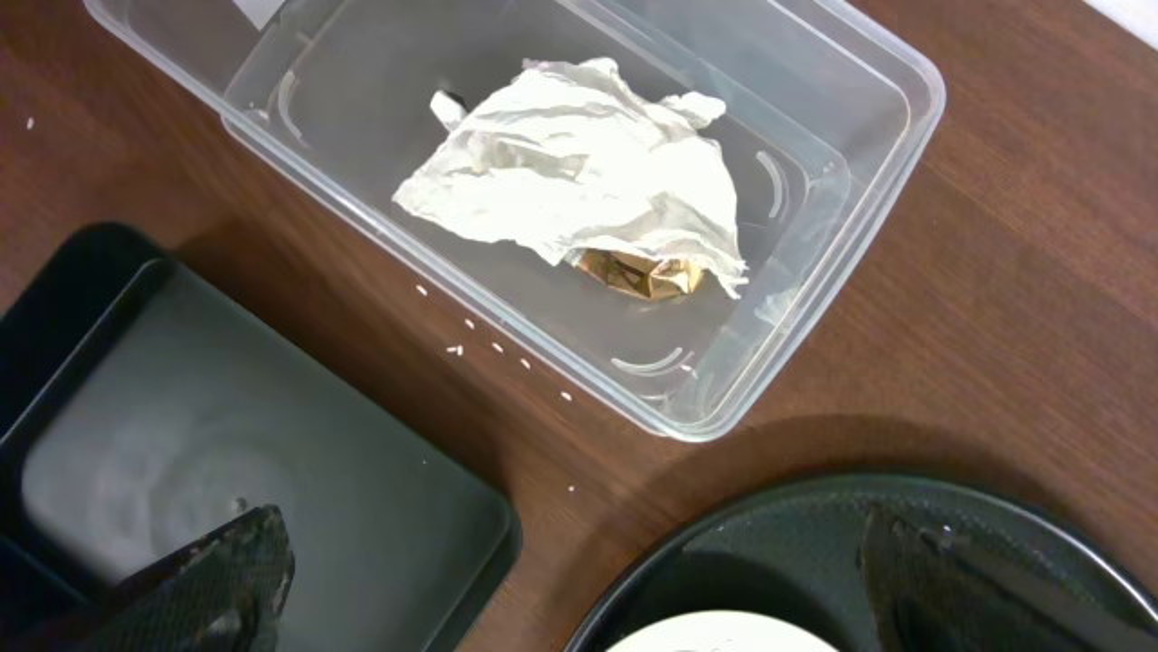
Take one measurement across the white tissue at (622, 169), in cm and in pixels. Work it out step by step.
True size ~ 14.7 cm
Endpoints: (450, 136), (733, 190)
Size in pixels = sqrt((733 - 450)**2 + (190 - 136)**2) = 288 px
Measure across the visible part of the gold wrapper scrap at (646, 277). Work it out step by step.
True size ~ 6.1 cm
Endpoints: (579, 268), (697, 285)
Size in pixels = sqrt((697 - 579)**2 + (285 - 268)**2) = 119 px
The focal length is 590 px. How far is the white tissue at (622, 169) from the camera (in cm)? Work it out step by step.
Depth = focal length * true size / size in pixels = 590 * 14.7 / 288 = 30.1 cm
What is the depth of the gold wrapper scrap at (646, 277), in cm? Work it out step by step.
Depth = focal length * true size / size in pixels = 590 * 6.1 / 119 = 30.2 cm
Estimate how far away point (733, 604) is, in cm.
30.9
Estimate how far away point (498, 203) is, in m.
0.287
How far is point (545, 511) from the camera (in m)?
0.316
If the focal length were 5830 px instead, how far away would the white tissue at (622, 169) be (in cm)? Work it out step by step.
Depth = focal length * true size / size in pixels = 5830 * 14.7 / 288 = 297.6 cm
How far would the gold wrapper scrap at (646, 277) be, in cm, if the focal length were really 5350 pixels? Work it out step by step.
Depth = focal length * true size / size in pixels = 5350 * 6.1 / 119 = 274.2 cm
